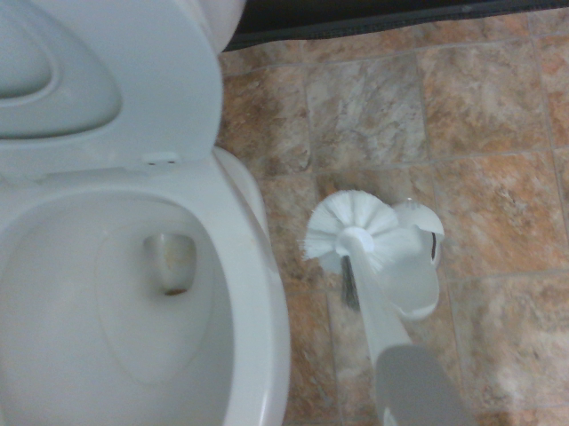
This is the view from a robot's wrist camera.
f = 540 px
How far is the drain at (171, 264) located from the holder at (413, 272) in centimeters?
34.7 cm
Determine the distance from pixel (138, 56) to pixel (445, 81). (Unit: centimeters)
65.4 cm
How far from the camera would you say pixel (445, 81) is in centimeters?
89.6 cm
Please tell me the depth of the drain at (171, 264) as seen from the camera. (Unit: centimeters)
78.4 cm
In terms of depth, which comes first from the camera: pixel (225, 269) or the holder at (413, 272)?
Pixel (225, 269)
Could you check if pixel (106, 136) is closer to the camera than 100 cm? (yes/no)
Yes
